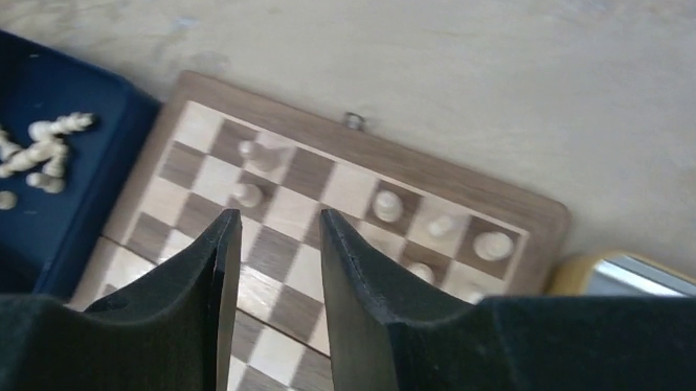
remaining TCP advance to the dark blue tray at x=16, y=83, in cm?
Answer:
25 cm
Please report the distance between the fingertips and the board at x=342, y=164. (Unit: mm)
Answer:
167 mm
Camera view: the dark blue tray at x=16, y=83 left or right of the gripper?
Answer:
left
